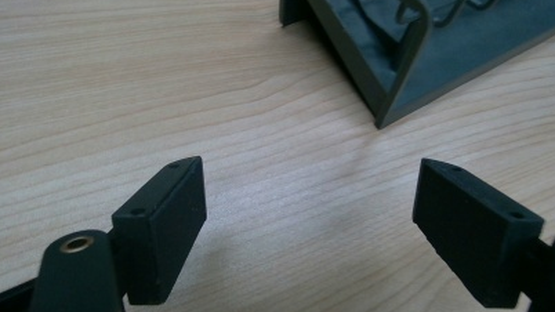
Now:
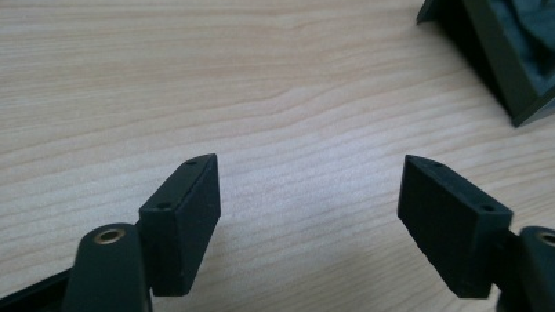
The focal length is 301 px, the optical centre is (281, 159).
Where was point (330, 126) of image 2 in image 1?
[310, 110]
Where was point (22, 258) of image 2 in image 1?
[17, 245]
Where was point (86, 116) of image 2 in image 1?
[75, 113]
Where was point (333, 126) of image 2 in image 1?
[312, 109]
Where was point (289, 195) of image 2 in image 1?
[270, 175]
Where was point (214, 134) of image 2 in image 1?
[198, 123]
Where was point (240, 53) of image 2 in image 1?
[222, 47]
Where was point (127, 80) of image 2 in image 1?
[114, 79]
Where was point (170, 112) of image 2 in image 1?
[155, 105]
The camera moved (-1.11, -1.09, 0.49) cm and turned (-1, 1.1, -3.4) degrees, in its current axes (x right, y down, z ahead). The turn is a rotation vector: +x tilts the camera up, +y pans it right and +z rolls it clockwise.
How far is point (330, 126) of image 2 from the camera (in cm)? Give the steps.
Match in image 1: (310, 110)
Lens distortion: small
Without the rotation = (310, 110) rotated by (1, -1.1, 3.4) degrees = (307, 106)
Parallax in x = 307 - 330 = -23 px
Pixels from centre = 307 - 281 = 26 px
Depth = (focal length * move right - pixels from centre * move ahead) / parallax = (301 * (-1.11) - 26 * 0.49) / (-23) = (-334.11 - 12.74) / (-23) = -346.85 / (-23) = 15.1 cm
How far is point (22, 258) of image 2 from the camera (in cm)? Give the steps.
Match in image 1: (17, 245)
Lens distortion: small
Without the rotation = (17, 245) rotated by (1, -1.1, 3.4) degrees = (3, 225)
Parallax in y = 225 - 258 = -33 px
Pixels from centre = 225 - 159 = 66 px
Depth = (focal length * move down - pixels from centre * move ahead) / parallax = (301 * (-1.09) - 66 * 0.49) / (-33) = (-328.09 - 32.34) / (-33) = -360.43 / (-33) = 10.9 cm
